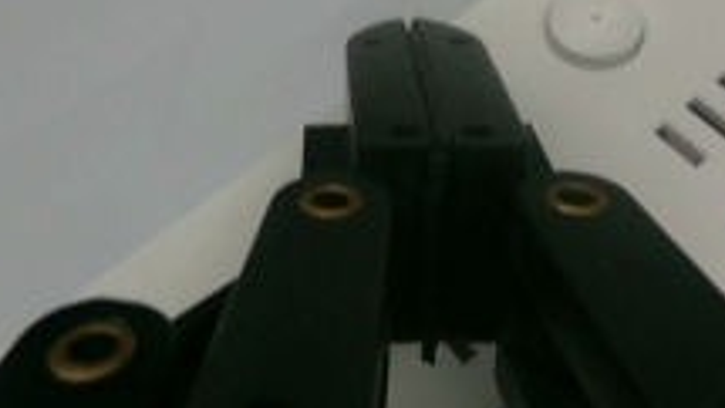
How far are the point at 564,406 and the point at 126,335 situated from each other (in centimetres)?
4.2

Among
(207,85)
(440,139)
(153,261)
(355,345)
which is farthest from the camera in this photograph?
(207,85)

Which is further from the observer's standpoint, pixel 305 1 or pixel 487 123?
pixel 305 1

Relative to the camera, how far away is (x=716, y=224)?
0.330ft

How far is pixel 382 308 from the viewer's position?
66 mm

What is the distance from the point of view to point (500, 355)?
0.09 metres

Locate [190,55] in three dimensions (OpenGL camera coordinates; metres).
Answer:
(-0.039, 0.034, -0.165)

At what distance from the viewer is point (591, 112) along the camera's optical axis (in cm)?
11.0

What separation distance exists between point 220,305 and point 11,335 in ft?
0.29

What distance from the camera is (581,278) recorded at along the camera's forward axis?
0.07m

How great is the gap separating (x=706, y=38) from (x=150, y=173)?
4.27 inches

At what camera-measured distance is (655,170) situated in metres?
0.10

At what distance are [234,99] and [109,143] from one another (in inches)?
1.13

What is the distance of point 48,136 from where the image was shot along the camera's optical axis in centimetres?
16.2

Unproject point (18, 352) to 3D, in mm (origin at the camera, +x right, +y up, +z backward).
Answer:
(-28, -12, -62)

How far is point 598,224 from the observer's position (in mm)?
73

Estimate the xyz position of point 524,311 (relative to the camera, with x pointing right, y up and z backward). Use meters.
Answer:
(0.017, -0.011, -0.081)

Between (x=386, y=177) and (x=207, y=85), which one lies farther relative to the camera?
(x=207, y=85)

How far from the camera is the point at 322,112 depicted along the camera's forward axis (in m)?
0.15

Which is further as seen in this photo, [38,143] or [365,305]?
[38,143]

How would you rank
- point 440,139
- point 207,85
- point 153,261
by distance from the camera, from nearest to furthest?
point 440,139 < point 153,261 < point 207,85
